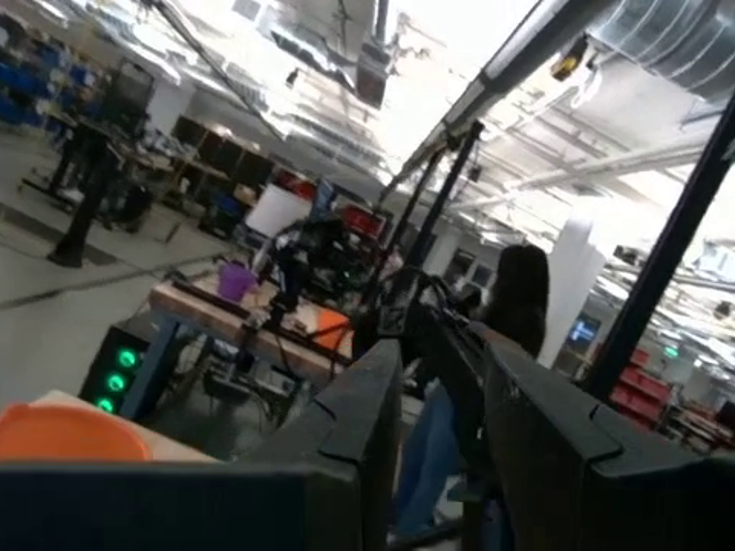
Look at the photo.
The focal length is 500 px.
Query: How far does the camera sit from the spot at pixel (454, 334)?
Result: 0.5m
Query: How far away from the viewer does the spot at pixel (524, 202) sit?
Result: 5.6m
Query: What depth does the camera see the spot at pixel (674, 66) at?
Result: 2.2m
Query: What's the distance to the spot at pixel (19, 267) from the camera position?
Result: 3.7m
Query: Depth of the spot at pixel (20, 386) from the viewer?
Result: 2.4m
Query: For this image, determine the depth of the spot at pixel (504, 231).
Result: 5.7m
